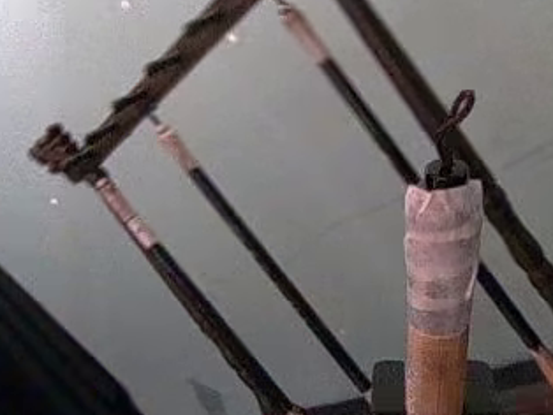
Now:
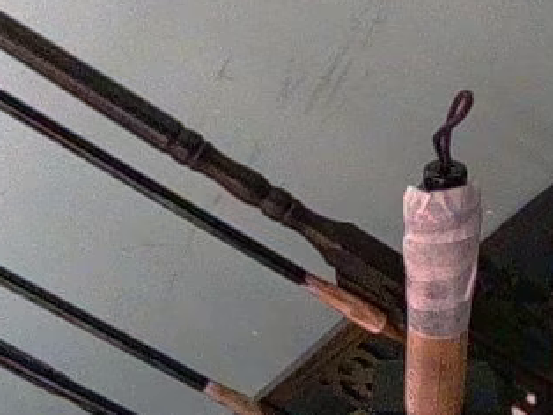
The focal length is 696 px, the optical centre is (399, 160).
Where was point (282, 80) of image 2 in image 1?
[500, 133]
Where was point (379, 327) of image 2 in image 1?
out of view
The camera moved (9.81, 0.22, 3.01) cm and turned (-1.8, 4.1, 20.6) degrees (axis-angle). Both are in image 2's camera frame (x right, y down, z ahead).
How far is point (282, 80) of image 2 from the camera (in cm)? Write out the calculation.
Match in image 1: (500, 133)
Lens distortion: small
With the camera's turn undone = (500, 133) rotated by (1.8, -4.1, -20.6) degrees = (431, 87)
Disparity in x = 431 − 282 = 149 px
Pixels from centre = 431 − 399 = 32 px
Depth = (focal length × move right − pixels from centre × move ahead) ÷ disparity = (696 × 9.81 − 32 × 3.01) ÷ 149 = (6827.76 − 96.32) ÷ 149 = 6731.44 ÷ 149 = 45.2 cm
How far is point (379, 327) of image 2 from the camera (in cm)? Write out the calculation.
Match in image 1: out of view, so can't triangulate
Depth by eye ≈ 28.2 cm
